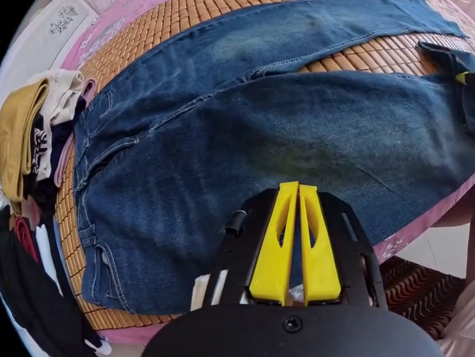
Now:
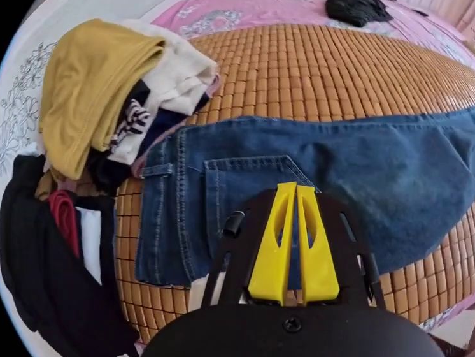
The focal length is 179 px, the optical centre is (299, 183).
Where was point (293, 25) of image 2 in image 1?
[160, 4]
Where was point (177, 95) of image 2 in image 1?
[61, 109]
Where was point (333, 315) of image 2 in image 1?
on the gripper
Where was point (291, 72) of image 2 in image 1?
[147, 43]
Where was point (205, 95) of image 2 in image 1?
[81, 99]
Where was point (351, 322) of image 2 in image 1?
on the gripper
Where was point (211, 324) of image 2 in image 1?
on the gripper
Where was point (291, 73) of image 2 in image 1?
[147, 43]
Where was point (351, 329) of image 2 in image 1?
on the gripper
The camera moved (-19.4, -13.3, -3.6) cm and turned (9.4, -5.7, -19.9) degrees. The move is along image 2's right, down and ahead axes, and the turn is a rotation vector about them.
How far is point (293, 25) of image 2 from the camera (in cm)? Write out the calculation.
Match in image 1: (160, 4)
Lens distortion: too large to triangulate
Estimated depth ≈ 49.1 cm
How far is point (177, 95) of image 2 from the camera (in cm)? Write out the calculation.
Match in image 1: (61, 109)
Lens distortion: too large to triangulate
Estimated depth ≈ 24.3 cm
